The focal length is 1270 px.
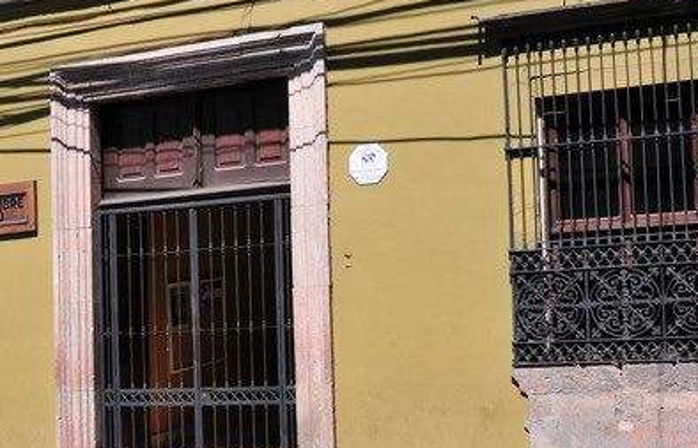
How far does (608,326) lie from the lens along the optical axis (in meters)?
8.18

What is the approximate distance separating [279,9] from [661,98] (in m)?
2.90

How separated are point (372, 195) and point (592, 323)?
1813 mm

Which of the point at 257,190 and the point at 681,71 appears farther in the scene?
the point at 257,190

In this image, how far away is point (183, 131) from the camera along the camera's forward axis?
9989 millimetres

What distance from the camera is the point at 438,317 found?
8.73m

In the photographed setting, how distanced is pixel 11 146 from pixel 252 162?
218 cm

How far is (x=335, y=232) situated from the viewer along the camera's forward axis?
9.10 m

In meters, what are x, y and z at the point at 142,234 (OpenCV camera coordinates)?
(-1.69, 0.09, 10.38)

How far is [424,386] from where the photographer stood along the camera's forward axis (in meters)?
8.76

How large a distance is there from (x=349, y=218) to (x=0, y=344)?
3.30 metres

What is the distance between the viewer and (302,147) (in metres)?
9.22

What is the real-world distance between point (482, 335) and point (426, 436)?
2.69ft

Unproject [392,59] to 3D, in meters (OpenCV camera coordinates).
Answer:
(0.31, -1.17, 8.97)

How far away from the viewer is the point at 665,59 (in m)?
8.16

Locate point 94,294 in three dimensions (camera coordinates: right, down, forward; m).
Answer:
(-2.00, 0.56, 10.05)

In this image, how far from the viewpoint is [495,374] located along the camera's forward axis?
852cm

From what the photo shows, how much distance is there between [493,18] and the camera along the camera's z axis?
8.57m

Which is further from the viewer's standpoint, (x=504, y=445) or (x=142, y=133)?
(x=142, y=133)

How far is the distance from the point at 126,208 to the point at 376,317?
7.96 ft
